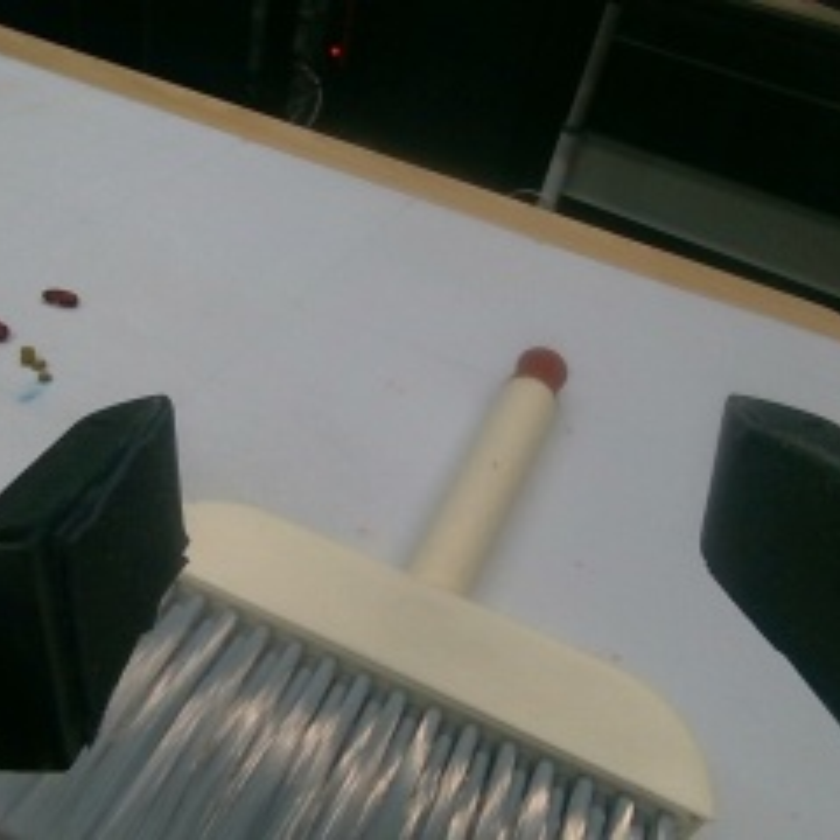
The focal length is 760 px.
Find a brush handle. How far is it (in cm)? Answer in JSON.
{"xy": [463, 530], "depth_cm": 25.6}
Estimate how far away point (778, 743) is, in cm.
22.0
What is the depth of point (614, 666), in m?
0.212
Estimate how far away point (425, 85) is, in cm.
183.3
